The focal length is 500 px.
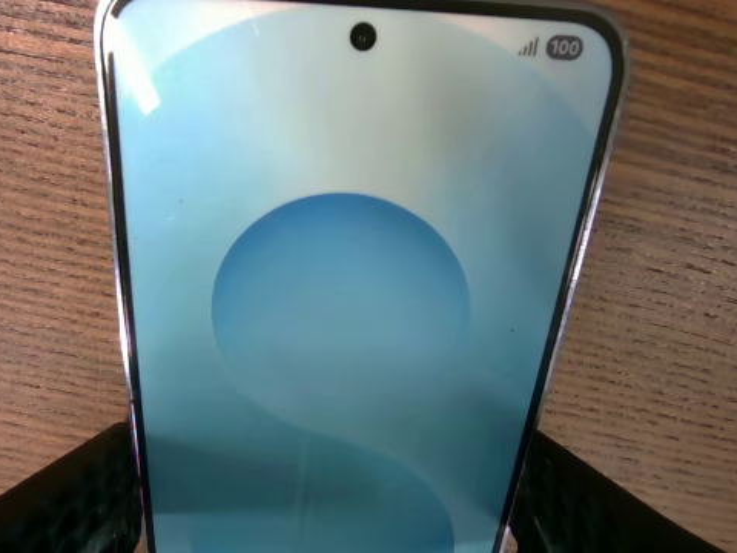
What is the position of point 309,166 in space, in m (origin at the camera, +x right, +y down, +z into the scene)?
(-0.008, -0.015, 0.069)

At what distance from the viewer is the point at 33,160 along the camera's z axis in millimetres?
76

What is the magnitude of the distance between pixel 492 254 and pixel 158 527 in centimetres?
7.8

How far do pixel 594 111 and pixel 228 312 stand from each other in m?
0.060

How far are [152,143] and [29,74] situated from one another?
2.5 centimetres

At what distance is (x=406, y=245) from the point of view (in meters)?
0.074

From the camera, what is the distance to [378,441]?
0.283ft

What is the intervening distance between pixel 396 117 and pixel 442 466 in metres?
0.059

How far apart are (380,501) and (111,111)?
7.8cm

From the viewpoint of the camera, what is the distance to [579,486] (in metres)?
0.073

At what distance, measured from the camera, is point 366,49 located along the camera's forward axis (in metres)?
0.065

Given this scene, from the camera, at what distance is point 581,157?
71 mm

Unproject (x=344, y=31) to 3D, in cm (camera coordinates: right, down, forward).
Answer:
(-0.3, -3.2, 6.4)

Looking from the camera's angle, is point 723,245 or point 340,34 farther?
point 723,245

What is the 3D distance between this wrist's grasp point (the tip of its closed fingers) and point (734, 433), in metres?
0.079

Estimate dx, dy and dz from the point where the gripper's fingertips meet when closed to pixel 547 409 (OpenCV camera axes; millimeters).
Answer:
(41, -9, 2)

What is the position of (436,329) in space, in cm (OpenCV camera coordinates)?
(1.1, 0.8, 7.9)

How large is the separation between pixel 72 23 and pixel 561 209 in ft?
0.250

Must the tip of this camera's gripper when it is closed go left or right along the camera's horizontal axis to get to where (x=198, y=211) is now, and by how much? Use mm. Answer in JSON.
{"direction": "left", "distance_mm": 17}

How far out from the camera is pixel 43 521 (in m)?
0.064

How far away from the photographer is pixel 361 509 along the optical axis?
91 millimetres

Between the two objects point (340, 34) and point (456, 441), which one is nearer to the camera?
point (340, 34)

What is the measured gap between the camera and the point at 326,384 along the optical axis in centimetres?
8.2
